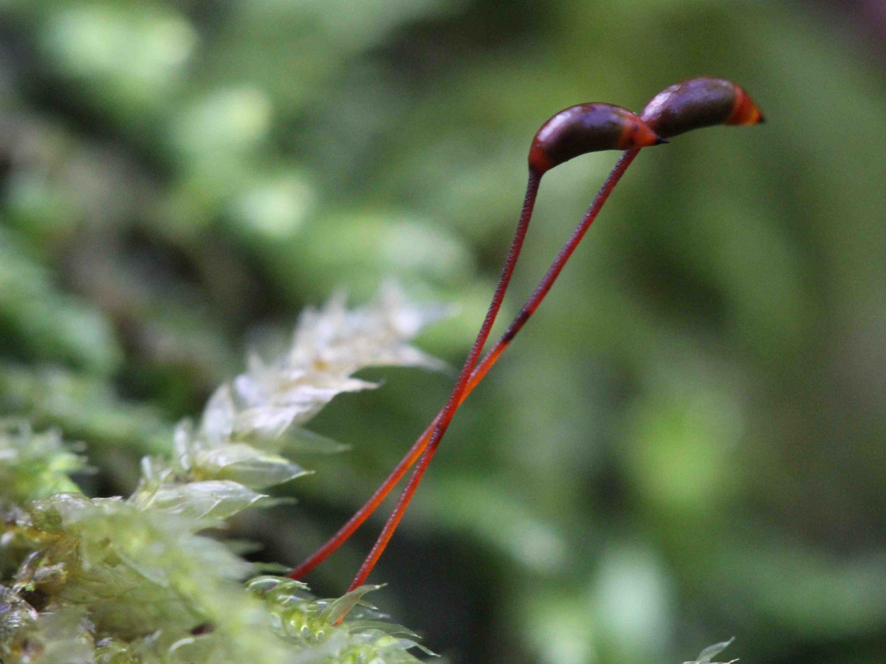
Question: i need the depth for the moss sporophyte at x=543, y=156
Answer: 23 mm

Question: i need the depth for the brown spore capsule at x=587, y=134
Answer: 23 mm

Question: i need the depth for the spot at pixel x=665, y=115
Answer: 24 mm

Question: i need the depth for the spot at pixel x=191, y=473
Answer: 26 mm

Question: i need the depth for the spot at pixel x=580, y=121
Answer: 23 mm

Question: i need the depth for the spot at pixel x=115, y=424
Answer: 31 mm

